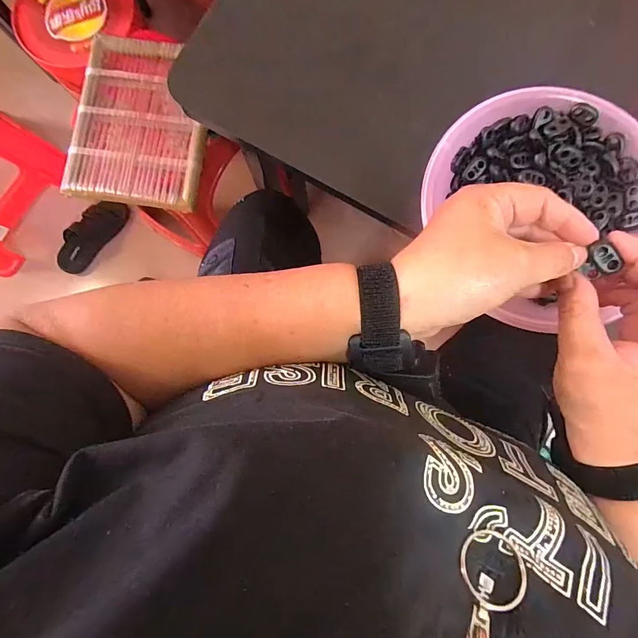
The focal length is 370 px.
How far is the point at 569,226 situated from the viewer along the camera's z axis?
222 millimetres

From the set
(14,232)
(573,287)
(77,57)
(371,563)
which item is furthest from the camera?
(14,232)

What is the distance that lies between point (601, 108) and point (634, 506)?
295mm

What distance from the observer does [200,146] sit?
64.5cm

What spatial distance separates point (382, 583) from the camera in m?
0.137

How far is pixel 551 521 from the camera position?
0.172 m

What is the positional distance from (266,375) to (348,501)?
0.287ft

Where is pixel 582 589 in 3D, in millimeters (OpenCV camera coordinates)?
(114, 117, 161)

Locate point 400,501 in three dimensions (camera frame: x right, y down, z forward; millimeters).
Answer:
(33, 75, 152)

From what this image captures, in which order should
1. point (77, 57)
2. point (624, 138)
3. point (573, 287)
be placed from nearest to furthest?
point (573, 287)
point (624, 138)
point (77, 57)

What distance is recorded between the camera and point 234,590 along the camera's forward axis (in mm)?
112

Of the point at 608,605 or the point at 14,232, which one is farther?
the point at 14,232

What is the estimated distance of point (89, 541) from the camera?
0.113 m

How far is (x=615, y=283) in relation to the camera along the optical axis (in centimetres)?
24.1

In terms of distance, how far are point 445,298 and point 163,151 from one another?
0.629m

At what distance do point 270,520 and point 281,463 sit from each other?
1.9cm

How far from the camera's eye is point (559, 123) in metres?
0.300

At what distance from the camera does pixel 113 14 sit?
0.792 m

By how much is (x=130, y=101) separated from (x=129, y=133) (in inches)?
2.19

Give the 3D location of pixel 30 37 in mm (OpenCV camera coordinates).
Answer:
(-595, -582, 772)

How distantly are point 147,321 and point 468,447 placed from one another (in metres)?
0.191

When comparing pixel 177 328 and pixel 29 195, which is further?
pixel 29 195

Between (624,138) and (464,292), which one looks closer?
(464,292)
